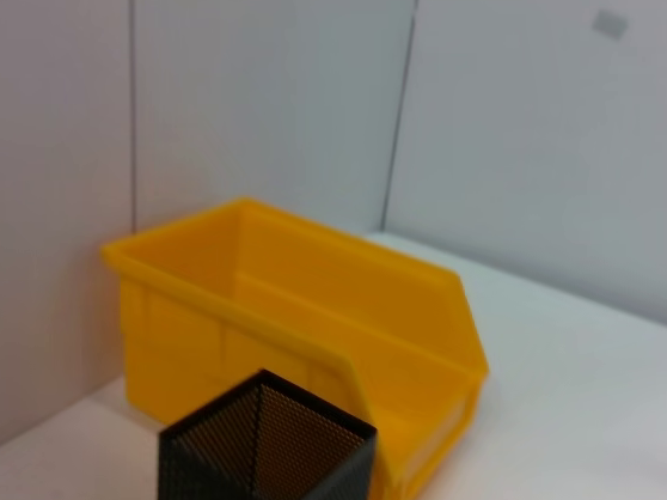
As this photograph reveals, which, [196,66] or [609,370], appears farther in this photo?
[609,370]

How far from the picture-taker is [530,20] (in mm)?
716

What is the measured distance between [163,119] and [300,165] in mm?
189

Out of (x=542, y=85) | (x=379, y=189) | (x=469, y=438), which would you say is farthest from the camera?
(x=379, y=189)

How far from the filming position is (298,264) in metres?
0.536

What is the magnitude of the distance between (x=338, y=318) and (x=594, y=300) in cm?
36.0

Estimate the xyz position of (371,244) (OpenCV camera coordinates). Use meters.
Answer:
(0.026, -0.004, 0.503)

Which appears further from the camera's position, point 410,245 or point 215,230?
point 410,245

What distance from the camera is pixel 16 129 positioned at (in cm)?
40.1

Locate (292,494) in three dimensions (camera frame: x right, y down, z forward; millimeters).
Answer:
(-21, 127, 382)

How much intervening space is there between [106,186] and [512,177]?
45.0 centimetres

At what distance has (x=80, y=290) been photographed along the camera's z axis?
18.75 inches

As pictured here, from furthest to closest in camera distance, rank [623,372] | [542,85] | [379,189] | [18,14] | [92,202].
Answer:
[379,189] > [542,85] > [623,372] > [92,202] > [18,14]

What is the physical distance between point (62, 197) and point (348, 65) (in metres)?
0.334

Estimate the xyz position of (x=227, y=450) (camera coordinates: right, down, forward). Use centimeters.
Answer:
(-5.3, 10.0, 36.7)

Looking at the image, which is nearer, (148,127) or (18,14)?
(18,14)

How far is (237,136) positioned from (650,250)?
431mm

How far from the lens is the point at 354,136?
73.7 cm

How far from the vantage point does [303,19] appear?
0.601 metres

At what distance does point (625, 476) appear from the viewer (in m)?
0.498

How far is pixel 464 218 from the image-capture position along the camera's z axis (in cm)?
80.8

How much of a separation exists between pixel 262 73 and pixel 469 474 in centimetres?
33.5

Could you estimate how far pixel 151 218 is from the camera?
1.683 feet
